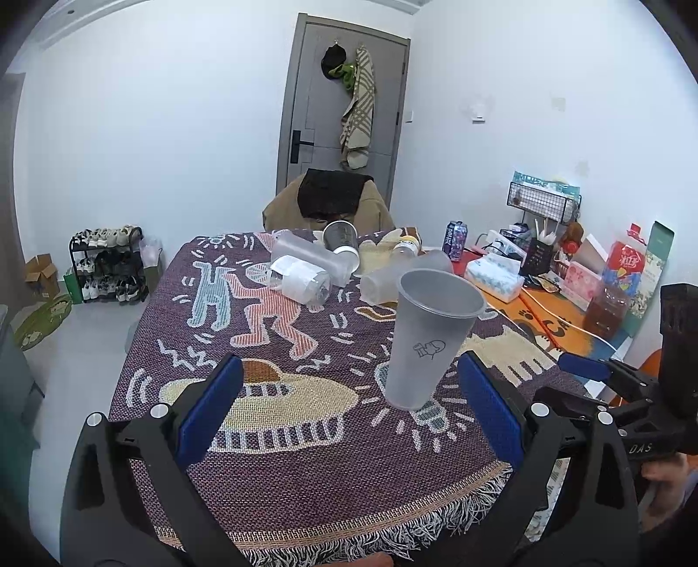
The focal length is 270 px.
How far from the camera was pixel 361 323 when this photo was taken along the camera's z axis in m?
0.436

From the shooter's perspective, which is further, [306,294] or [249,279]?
[249,279]

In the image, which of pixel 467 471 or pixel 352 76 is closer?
pixel 467 471

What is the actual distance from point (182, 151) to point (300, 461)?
6.301ft

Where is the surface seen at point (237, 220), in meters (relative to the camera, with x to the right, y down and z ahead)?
(-0.806, -0.428, 1.780)

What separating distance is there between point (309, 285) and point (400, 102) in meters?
1.961

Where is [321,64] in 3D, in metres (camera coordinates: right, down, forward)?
(-0.196, -1.507, 1.427)

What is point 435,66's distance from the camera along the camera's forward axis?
4.317 feet

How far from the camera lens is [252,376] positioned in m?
0.301

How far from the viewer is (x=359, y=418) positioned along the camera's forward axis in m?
0.271

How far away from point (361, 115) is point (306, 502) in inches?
75.78

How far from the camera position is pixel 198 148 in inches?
57.12

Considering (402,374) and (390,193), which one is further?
(390,193)

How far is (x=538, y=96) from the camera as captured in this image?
746 millimetres

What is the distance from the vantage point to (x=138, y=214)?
4.794 ft

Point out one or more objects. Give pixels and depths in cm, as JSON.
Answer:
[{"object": "chair", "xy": [287, 211], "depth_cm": 119.3}, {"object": "patterned purple cloth", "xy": [270, 440], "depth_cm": 22.9}, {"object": "grey translucent plastic cup", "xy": [430, 340], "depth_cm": 22.3}]

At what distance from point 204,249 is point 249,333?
31.0 cm

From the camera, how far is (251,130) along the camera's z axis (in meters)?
1.528
